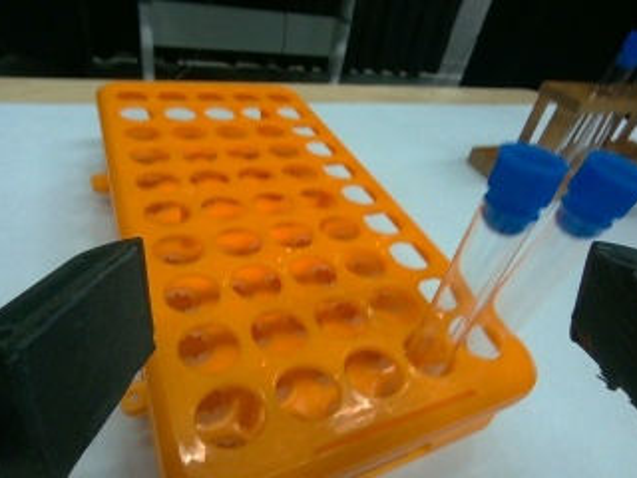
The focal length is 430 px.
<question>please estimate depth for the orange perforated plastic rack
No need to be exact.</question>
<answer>Approximately 7 in.</answer>
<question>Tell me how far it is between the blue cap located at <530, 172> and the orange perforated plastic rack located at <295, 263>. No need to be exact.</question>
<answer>Approximately 4 in.</answer>
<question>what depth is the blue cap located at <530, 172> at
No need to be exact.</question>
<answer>Approximately 4 in.</answer>
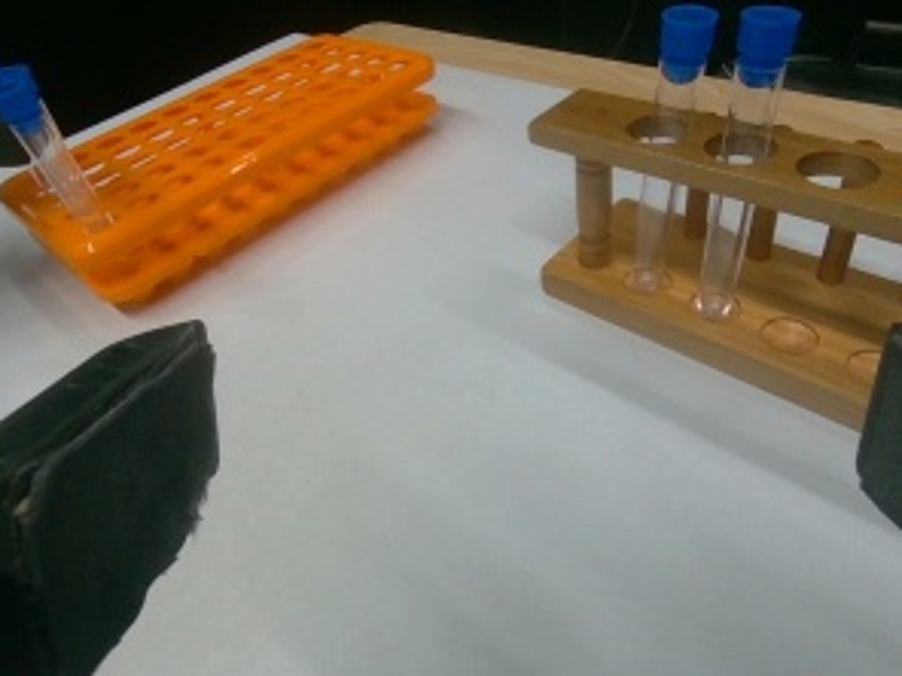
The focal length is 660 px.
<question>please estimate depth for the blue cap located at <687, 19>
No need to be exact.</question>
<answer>Approximately 8 in.</answer>
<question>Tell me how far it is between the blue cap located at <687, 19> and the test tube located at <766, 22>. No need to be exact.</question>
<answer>Approximately 1 in.</answer>
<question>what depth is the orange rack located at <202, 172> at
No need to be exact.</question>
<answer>Approximately 14 in.</answer>
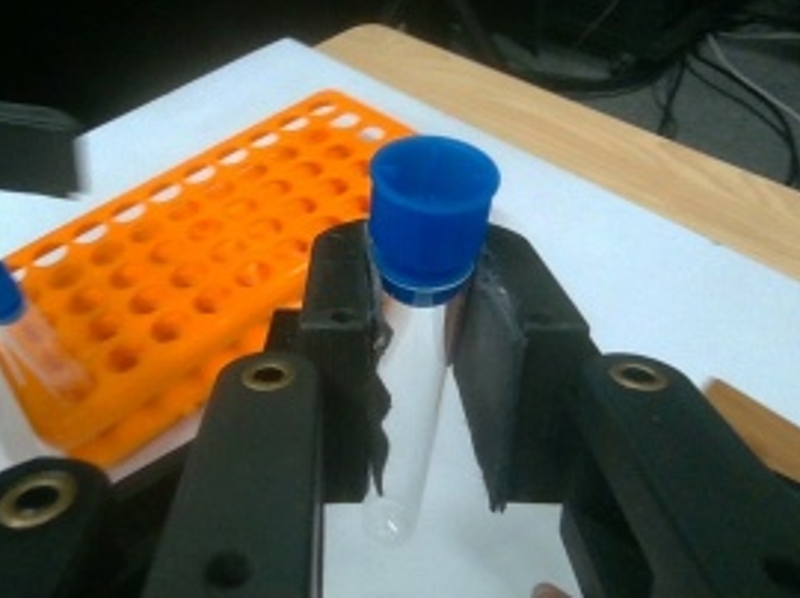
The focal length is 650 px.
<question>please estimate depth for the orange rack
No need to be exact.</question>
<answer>Approximately 12 in.</answer>
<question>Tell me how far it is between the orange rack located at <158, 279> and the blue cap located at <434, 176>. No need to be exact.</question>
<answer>Approximately 10 in.</answer>
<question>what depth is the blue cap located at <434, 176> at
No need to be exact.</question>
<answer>Approximately 3 in.</answer>
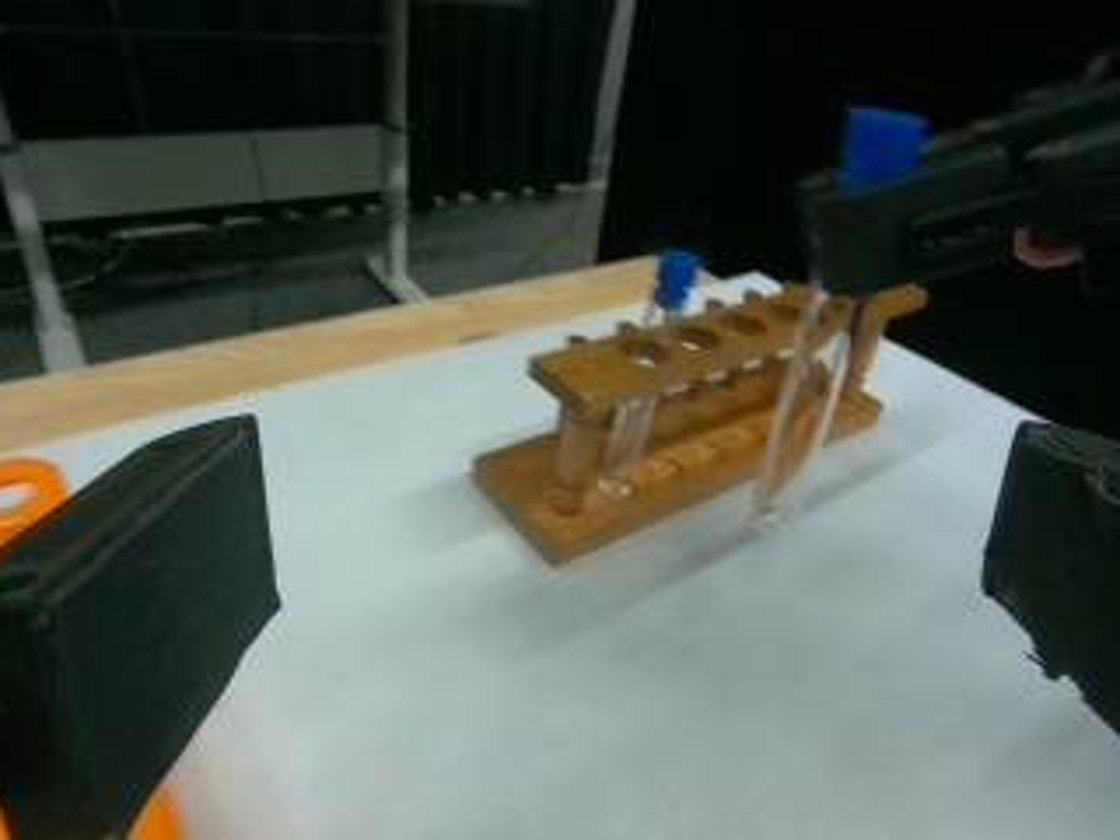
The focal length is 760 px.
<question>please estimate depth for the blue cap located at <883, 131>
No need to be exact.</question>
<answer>Approximately 6 in.</answer>
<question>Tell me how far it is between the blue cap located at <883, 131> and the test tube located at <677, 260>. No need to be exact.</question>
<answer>Approximately 5 in.</answer>
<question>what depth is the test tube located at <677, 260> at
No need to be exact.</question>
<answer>Approximately 12 in.</answer>
